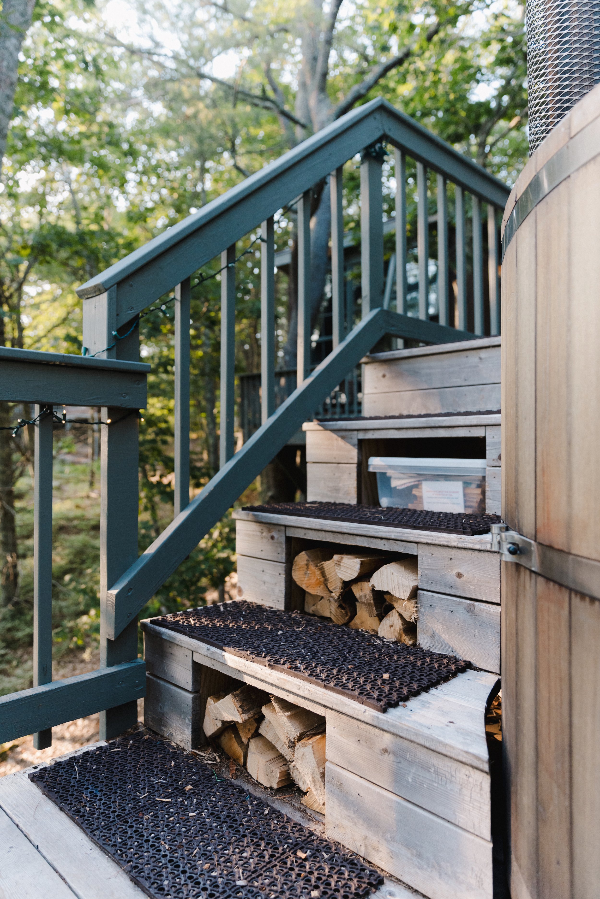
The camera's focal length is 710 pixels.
- What is the longest measurement of the plastic bin lid (centimetres)? Number only.
= 34
- The newel post near x=116, y=491 width (centimetres)? Number only.
= 9
- In this image, which is closer: the split log near x=312, y=763 or the clear plastic storage bin?
= split log
- how long the newel post near x=116, y=491 is (centimetres)? Number only.
= 110
